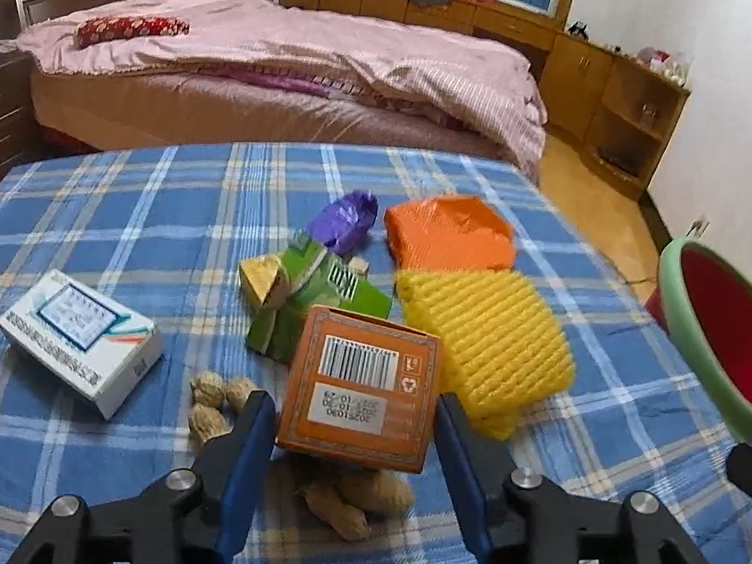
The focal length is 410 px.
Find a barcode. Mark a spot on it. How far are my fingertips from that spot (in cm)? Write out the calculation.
Where the fingertips would meet: at (357, 403), depth ≈ 13.1 cm
Barcode: at (359, 361), depth ≈ 11.7 cm
Forward = object depth - fingertip depth = 11.7 - 13.1 = -1.4 cm
Right of the fingertips ≈ 0.1 cm
Down from the fingertips ≈ -1.6 cm
Distance = √(forward² + right² + down²) = √((-1.4)² + 0.1² + (-1.6)²) = 2.1 cm
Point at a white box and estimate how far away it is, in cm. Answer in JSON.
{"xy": [80, 341], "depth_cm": 15.8}
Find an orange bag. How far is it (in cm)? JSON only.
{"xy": [448, 232], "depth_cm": 26.8}
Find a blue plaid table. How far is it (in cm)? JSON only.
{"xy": [97, 215], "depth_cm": 26.2}
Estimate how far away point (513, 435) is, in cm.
18.2
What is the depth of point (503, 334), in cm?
18.0
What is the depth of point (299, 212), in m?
0.295
